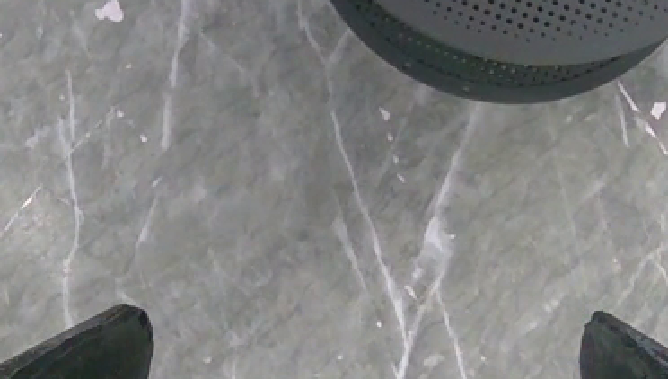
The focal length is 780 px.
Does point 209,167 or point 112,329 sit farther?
point 209,167

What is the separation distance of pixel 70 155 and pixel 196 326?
0.319ft

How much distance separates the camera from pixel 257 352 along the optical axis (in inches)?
13.80

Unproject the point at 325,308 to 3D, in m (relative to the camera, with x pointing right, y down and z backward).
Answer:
(-0.003, 0.054, -0.352)

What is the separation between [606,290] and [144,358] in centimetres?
25.6

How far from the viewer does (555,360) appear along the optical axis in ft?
1.13

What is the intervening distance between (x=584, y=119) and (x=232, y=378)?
0.661ft

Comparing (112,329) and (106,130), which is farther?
(106,130)

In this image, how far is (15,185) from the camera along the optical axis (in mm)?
365

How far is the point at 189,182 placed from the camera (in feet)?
1.19

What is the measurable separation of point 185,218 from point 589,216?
0.610 feet

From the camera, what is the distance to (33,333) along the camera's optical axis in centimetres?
35.6

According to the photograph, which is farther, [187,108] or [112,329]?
[187,108]

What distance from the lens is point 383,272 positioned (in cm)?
35.3

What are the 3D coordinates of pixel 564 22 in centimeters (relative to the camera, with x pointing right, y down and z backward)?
(8.9, -6.4, -29.6)

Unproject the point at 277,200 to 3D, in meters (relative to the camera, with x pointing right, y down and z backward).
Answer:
(-0.025, 0.005, -0.359)

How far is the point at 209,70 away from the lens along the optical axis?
0.37 meters

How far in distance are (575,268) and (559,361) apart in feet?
0.14

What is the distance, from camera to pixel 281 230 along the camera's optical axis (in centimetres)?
35.7

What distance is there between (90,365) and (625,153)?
0.29 m

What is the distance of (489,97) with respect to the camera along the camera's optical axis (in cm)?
35.7
